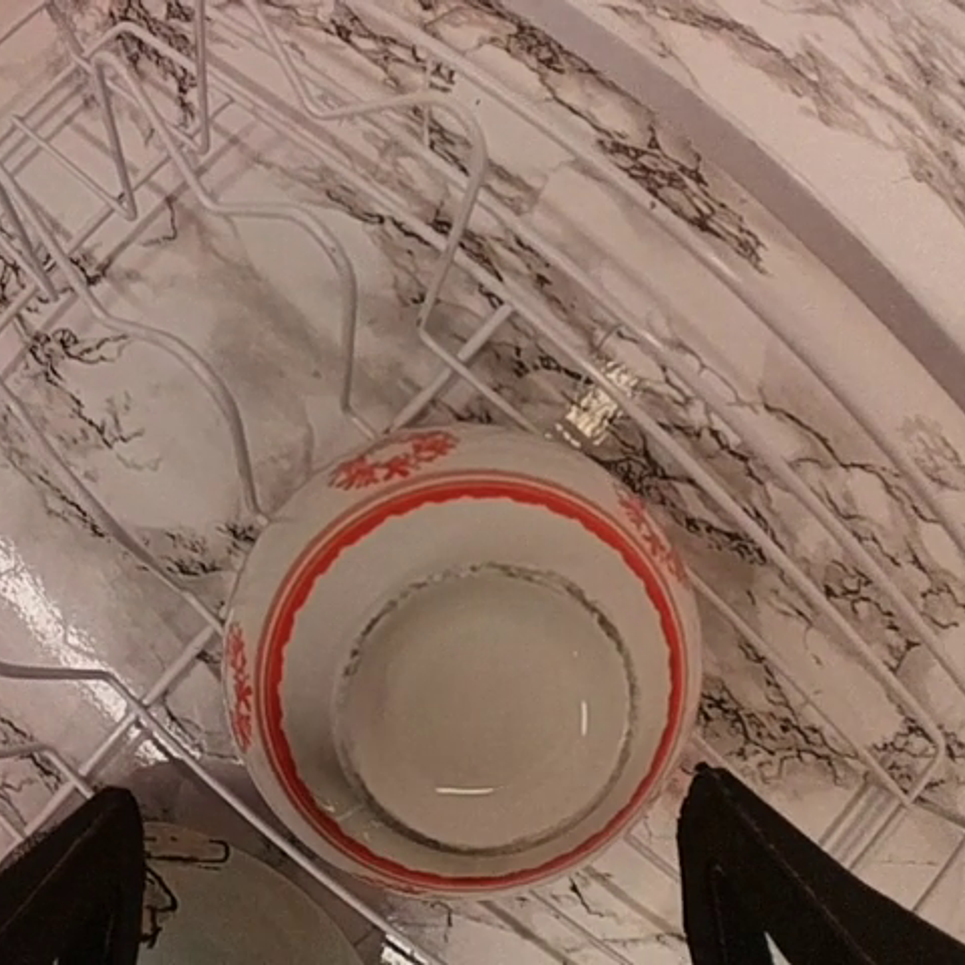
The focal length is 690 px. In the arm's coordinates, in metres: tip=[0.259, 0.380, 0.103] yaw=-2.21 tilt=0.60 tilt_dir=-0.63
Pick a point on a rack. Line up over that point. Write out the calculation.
Rack: pixel (145, 111)
Spot straight below the gripper: (407, 814)
Offset right in the picture ≈ -0.089 m
Offset up in the picture ≈ 0.198 m
Picture right, in the arm's axes = (cos(yaw), sin(yaw)) = (cos(-2.21), sin(-2.21)) = (-0.597, -0.803)
Picture up, in the arm's axes = (-sin(yaw), cos(yaw)) = (0.803, -0.597)
Move = offset right * picture right + offset up * picture up = -0.089 * (-0.597, -0.803) + 0.198 * (0.803, -0.597) = (0.212, -0.047) m
New position = tip + move = (0.259, 0.380) + (0.212, -0.047) = (0.471, 0.333) m
Length of the move = sqrt(0.212^2 + (-0.047)^2) = 0.217 m
Lined up before moving (within 0.02 m)? 0.217 >= 0.02, so no
